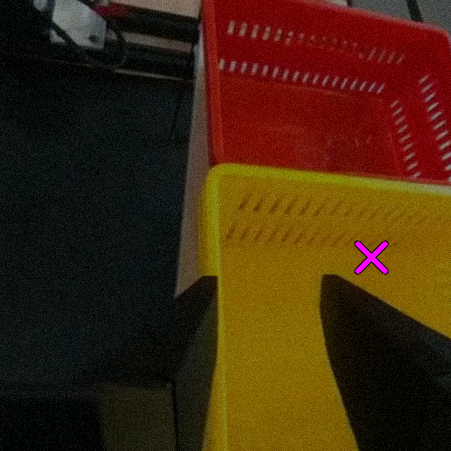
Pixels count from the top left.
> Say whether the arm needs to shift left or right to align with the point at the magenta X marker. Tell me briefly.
My answer: right.
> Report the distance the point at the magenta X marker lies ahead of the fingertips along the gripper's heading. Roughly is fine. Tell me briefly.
Close to 11 centimetres.
